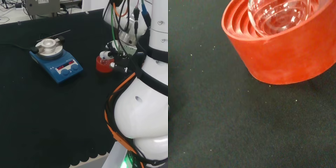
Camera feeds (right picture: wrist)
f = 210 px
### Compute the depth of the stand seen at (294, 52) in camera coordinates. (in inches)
Somewhere near 5.8 in.

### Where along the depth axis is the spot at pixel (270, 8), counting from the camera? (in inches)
That's 6.5 in.

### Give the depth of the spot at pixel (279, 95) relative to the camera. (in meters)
The depth is 0.171 m.

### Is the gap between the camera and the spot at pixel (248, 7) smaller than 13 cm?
No.

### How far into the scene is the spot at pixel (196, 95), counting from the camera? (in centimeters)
It's roughly 20.9 cm from the lens.

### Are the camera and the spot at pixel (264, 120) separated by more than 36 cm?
No.

